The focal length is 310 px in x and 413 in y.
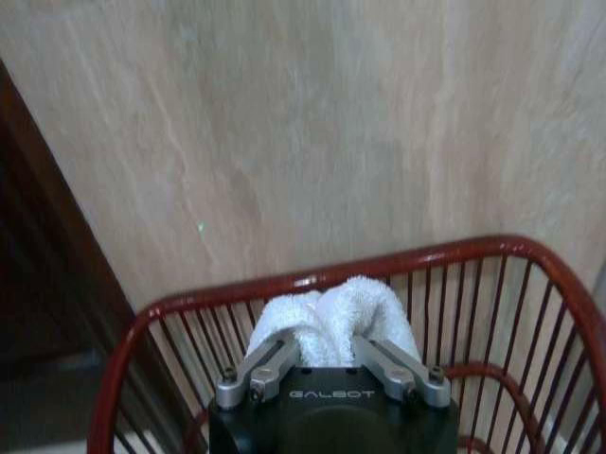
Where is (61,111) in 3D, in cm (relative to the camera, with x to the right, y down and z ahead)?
(-18.5, -6.8, 23.2)

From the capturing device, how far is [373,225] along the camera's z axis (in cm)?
26.9

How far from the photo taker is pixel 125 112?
0.757 ft

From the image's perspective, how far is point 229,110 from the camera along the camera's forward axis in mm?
230

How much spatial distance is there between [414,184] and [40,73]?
0.942 feet

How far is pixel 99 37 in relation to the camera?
0.211 metres

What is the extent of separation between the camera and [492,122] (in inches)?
9.11

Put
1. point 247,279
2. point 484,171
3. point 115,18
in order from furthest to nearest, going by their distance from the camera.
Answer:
1. point 247,279
2. point 484,171
3. point 115,18

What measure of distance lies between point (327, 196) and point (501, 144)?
0.138 meters

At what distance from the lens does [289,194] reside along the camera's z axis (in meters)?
0.258

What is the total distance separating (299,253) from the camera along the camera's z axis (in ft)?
0.923

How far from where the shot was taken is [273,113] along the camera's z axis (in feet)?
0.757

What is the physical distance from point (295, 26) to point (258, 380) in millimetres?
170

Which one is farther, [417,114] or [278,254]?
[278,254]

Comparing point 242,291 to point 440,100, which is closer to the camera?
point 440,100

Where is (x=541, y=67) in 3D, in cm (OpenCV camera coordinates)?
(16.4, -8.6, 21.4)

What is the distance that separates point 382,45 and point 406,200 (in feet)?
0.313

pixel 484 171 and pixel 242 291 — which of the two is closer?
pixel 484 171

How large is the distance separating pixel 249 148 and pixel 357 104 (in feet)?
0.282

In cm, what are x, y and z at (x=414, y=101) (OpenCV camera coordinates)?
(8.0, -7.2, 22.7)

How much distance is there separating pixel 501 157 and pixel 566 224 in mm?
87

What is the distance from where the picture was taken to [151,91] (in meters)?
0.225

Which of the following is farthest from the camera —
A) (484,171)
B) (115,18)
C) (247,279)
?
(247,279)
